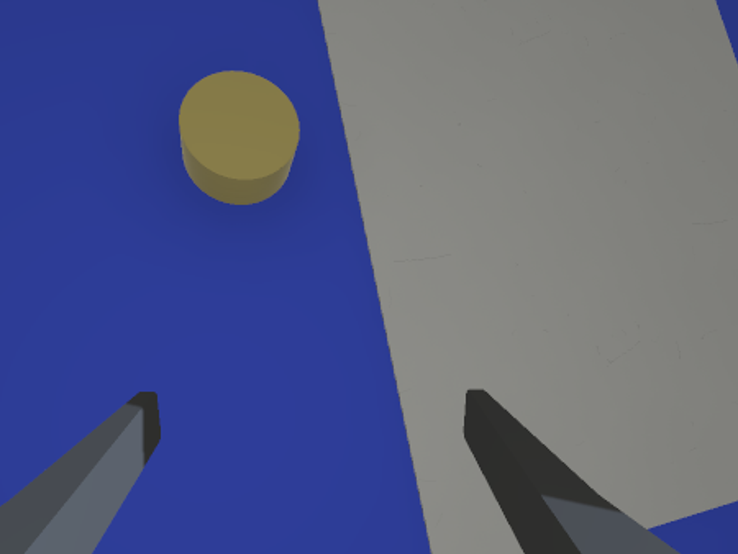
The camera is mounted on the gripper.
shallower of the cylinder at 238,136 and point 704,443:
The cylinder at 238,136
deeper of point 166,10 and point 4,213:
Point 166,10
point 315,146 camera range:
0.225 m
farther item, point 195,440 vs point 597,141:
Point 597,141
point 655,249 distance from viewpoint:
0.265 m
